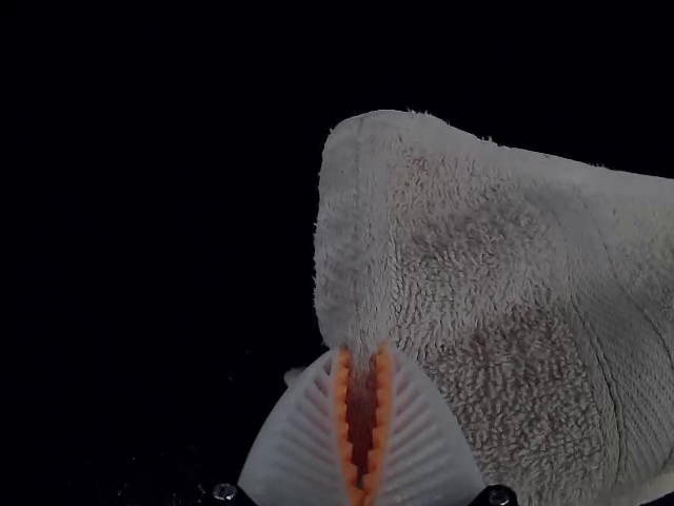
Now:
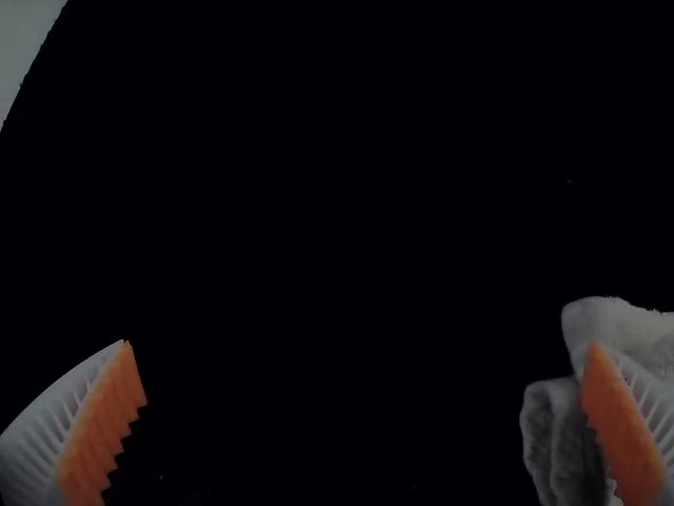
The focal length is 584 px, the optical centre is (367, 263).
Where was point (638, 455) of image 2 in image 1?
on the gripper
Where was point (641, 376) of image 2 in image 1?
on the gripper
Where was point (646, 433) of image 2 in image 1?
on the gripper
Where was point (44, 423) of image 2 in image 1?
on the gripper
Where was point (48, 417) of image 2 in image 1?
on the gripper
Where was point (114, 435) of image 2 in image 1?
on the gripper
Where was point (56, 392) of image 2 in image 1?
on the gripper
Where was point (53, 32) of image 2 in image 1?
out of view
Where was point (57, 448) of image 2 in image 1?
on the gripper
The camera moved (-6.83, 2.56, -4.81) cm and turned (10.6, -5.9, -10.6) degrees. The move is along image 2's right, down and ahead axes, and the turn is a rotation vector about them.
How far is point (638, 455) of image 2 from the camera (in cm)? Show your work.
Same point in image 1: it moves with the camera, so can't triangulate
Estimated depth ≈ 9.0 cm
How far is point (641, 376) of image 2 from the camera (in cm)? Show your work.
Same point in image 1: it moves with the camera, so can't triangulate
Estimated depth ≈ 10.4 cm
